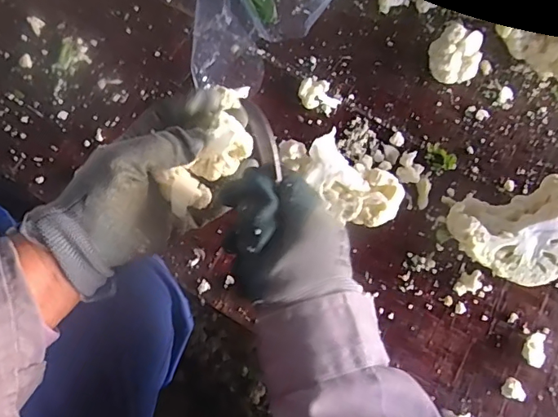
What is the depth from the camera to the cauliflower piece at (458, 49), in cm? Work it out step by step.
Edges: (454, 21), (454, 83)
True size across the line of sight ≈ 6.8 cm
Size in pixels = 83 - 21 = 62 px
Focal length ≈ 480 px
Distance = focal length · true size / size in pixels = 480 · 6.8 / 62 = 52.6 cm
